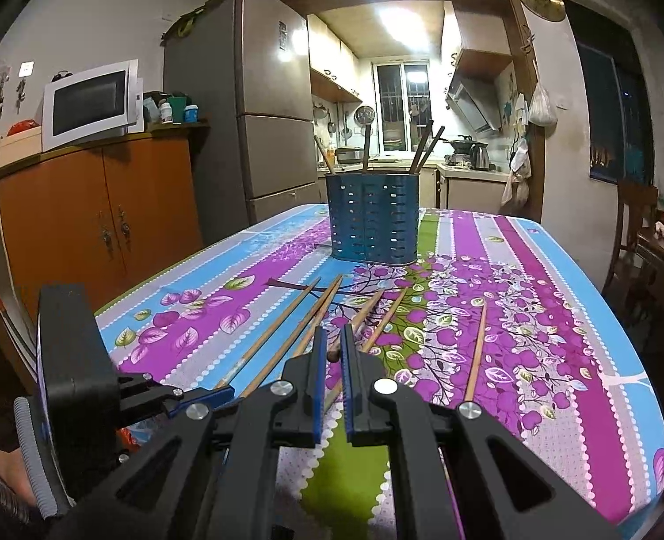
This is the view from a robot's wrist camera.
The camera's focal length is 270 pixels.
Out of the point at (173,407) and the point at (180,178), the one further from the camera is the point at (180,178).
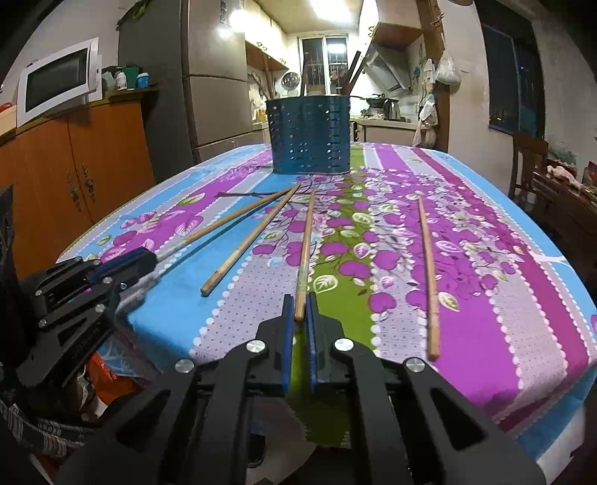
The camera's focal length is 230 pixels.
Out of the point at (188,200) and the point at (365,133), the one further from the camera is the point at (365,133).
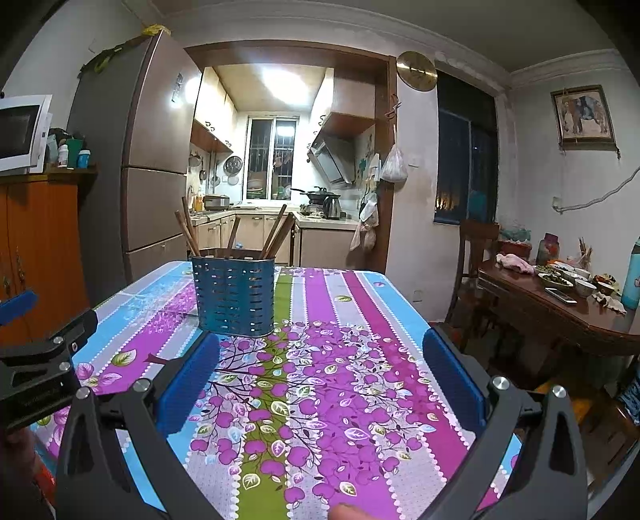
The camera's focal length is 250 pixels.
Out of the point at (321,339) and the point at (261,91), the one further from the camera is the point at (261,91).
